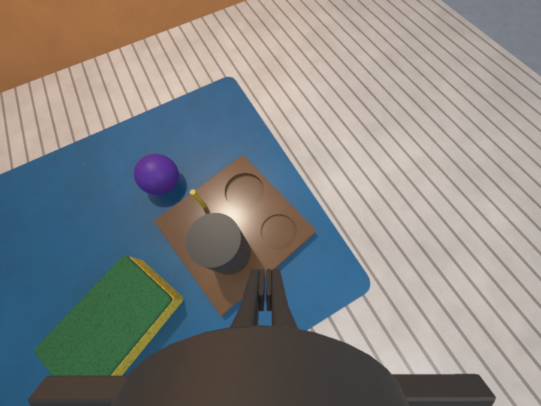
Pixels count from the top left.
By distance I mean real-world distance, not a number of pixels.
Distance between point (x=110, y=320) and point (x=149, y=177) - 130 millimeters
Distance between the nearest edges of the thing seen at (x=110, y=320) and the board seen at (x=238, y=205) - 20 millimeters
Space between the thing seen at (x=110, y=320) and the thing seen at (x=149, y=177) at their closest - 66 millimeters
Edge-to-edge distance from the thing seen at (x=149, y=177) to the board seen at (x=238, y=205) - 15 millimeters
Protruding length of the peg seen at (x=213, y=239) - 63 millimeters
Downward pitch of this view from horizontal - 69°
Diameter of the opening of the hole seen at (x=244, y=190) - 43 millimeters
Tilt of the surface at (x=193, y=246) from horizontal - 0°
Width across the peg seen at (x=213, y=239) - 41 millimeters
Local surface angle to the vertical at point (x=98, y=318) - 90°
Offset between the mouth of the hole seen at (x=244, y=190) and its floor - 6 millimeters
